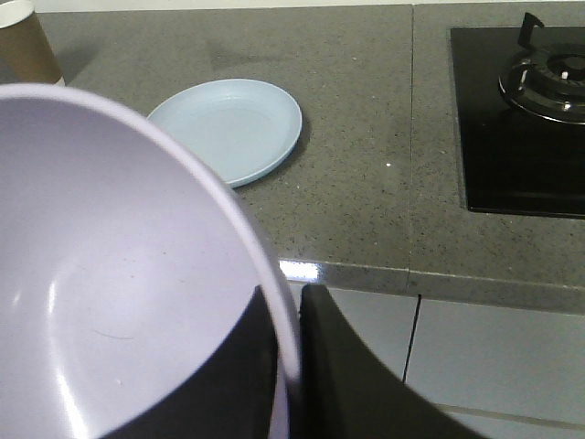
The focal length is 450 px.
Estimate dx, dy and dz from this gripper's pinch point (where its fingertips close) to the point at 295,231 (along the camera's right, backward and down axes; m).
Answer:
(0.004, -0.389, 0.002)

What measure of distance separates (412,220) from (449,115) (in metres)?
0.196

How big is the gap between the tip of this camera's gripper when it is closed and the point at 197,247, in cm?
4.4

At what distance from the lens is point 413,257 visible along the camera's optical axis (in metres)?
0.471

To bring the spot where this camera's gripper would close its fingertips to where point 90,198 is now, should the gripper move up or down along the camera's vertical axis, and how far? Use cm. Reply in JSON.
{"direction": "up", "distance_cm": 3.1}

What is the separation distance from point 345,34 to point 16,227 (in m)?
0.743

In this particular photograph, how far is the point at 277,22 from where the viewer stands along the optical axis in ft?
2.804

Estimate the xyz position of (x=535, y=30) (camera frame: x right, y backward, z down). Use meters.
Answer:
(0.360, -0.678, -0.256)

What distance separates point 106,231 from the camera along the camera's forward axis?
0.503 ft

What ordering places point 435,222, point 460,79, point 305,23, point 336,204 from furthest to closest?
1. point 305,23
2. point 460,79
3. point 336,204
4. point 435,222

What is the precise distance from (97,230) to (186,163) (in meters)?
0.070

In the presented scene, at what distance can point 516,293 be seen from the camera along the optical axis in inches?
17.81

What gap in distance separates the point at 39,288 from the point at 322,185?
41.8 cm

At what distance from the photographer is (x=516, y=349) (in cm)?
54.0

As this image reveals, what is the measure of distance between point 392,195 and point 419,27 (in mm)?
402

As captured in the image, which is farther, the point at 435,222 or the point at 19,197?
the point at 435,222

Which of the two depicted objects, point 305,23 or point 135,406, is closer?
point 135,406

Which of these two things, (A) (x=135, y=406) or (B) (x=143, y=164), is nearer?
(B) (x=143, y=164)

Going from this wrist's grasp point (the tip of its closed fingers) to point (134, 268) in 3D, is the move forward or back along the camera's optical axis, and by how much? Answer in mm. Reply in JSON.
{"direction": "forward", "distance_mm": 35}

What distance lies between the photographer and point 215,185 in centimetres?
9.6

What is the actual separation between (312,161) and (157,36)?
0.480m

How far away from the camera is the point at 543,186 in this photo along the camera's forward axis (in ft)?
1.675

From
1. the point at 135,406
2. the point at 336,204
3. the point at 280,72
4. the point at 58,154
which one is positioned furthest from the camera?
the point at 280,72

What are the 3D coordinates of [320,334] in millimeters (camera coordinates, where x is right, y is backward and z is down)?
(6, -90, 26)

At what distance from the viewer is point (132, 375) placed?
156mm

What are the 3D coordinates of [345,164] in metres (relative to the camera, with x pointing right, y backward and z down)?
(0.068, -0.574, -0.050)

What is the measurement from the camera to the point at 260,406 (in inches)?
2.60
